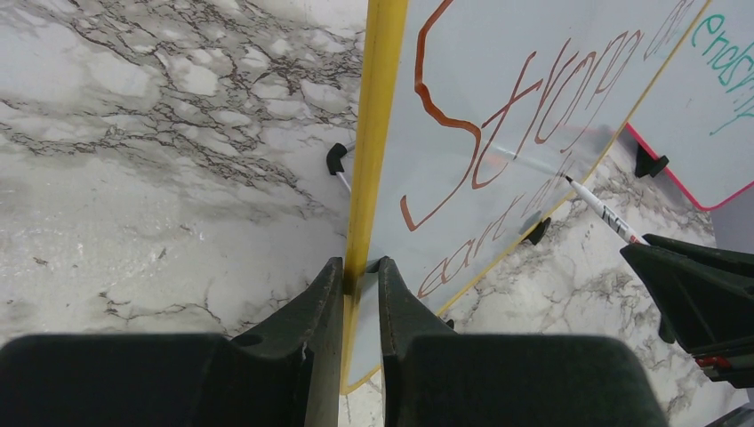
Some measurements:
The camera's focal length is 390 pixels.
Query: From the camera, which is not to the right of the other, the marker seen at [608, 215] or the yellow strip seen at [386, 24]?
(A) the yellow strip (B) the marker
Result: (A)
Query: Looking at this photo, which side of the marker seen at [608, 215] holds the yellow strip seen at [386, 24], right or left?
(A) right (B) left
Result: (B)
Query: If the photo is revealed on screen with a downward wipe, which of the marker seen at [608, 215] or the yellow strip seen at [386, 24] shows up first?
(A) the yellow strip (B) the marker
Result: (A)
